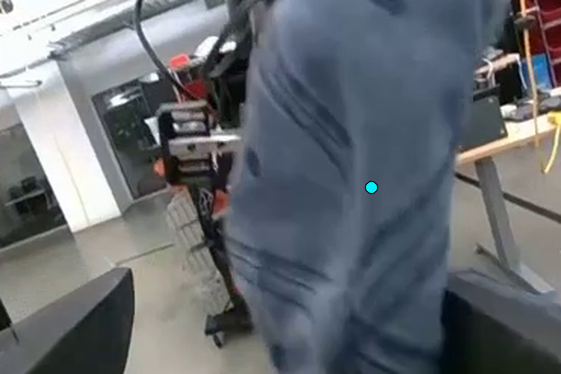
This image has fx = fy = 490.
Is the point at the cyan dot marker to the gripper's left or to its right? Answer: right
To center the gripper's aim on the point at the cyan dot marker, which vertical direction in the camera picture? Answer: up
